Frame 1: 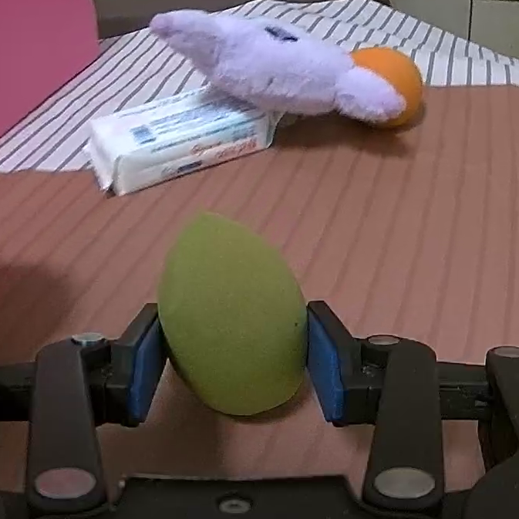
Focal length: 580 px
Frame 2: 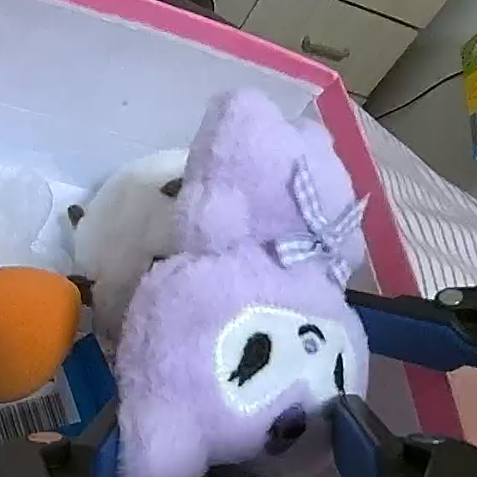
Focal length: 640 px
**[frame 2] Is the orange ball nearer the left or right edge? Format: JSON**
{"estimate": "left"}

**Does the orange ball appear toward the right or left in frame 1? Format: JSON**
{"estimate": "right"}

